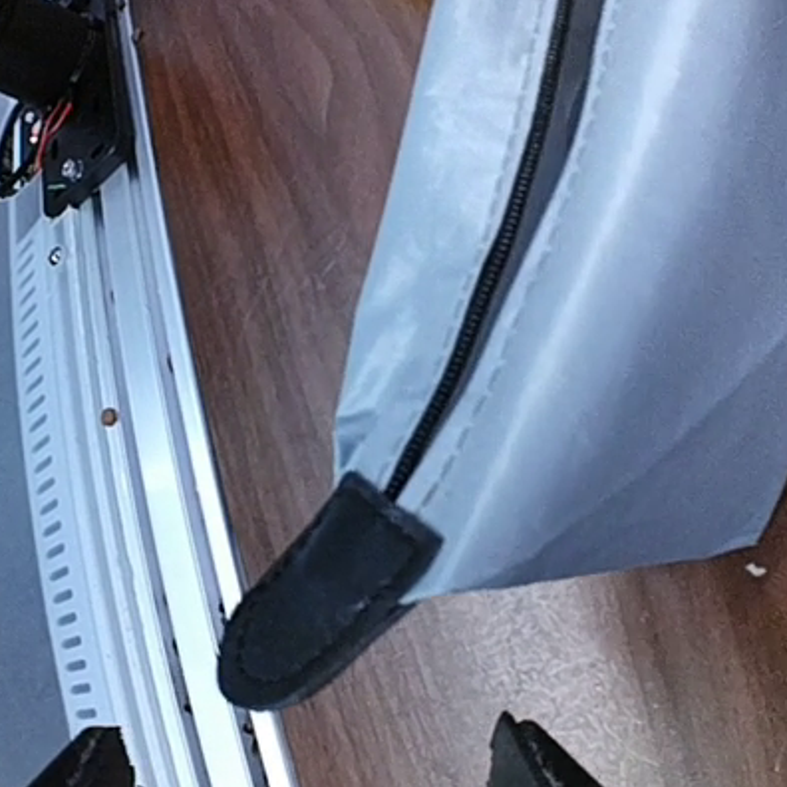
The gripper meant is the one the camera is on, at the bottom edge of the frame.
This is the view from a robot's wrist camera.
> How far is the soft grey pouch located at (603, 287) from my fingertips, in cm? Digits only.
7.9
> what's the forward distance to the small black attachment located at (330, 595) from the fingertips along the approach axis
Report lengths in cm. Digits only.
0.6
